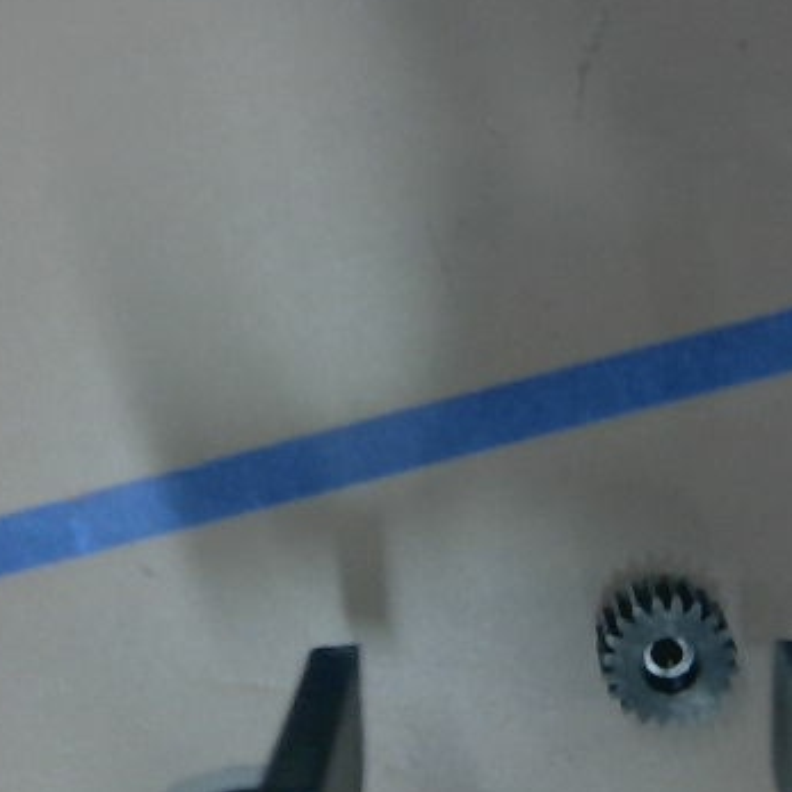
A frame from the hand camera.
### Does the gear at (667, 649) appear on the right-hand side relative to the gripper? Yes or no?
yes

